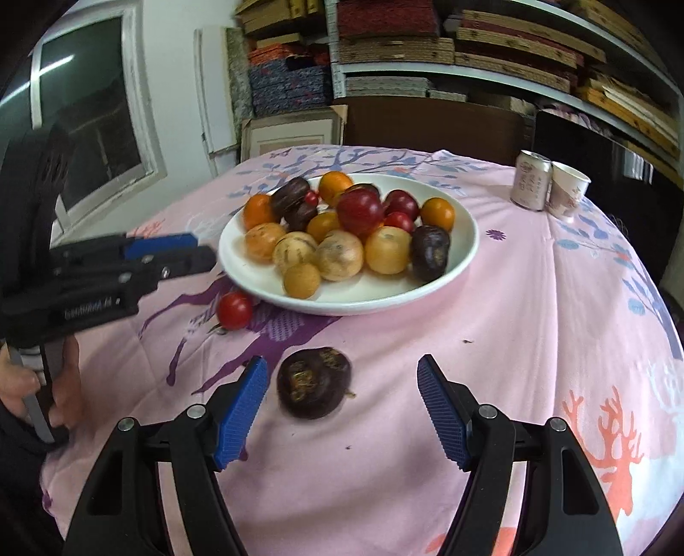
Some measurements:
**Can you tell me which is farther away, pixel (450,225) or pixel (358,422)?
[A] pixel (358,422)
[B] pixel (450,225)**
[B] pixel (450,225)

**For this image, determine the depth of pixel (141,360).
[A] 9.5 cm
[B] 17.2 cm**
[B] 17.2 cm

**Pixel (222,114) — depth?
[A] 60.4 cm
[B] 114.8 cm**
[B] 114.8 cm

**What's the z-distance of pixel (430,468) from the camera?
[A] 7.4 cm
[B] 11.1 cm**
[B] 11.1 cm

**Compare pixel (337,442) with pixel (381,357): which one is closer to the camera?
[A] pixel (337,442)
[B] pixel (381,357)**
[A] pixel (337,442)

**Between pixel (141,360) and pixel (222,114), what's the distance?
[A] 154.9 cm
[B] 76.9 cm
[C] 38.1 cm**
[A] 154.9 cm

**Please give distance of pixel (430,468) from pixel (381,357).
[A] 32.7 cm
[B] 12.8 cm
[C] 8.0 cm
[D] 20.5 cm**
[C] 8.0 cm

